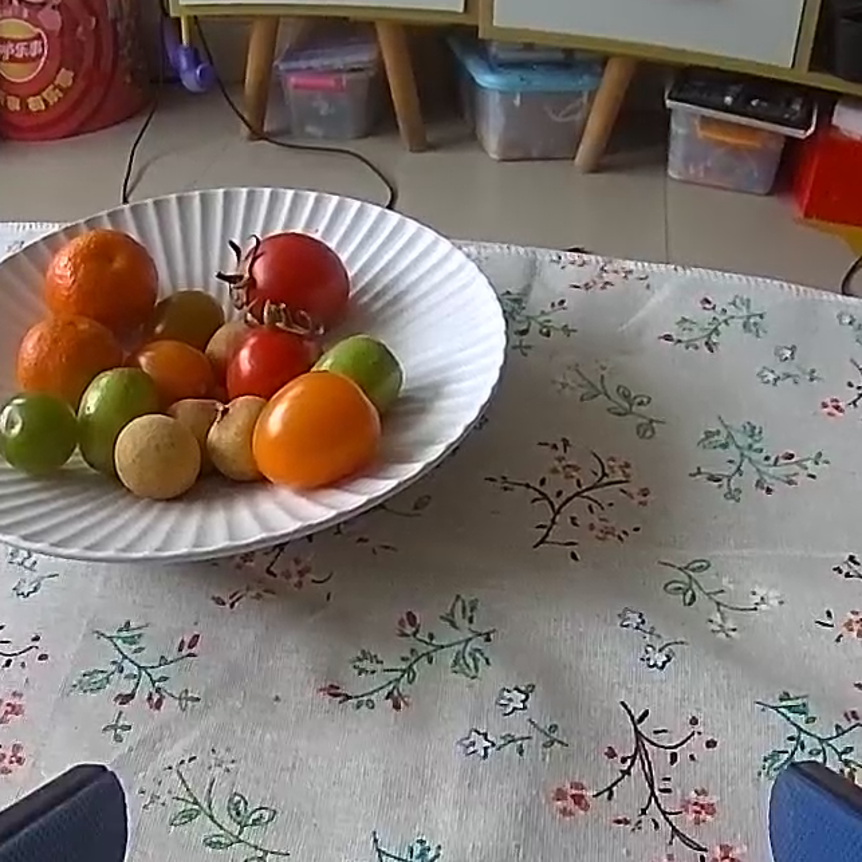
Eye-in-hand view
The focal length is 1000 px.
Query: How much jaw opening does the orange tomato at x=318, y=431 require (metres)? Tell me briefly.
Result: About 0.036 metres.
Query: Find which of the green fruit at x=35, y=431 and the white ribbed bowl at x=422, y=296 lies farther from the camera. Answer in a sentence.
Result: I think the white ribbed bowl.
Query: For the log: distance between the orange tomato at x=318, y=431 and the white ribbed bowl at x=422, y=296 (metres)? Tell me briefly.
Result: About 0.098 metres apart.
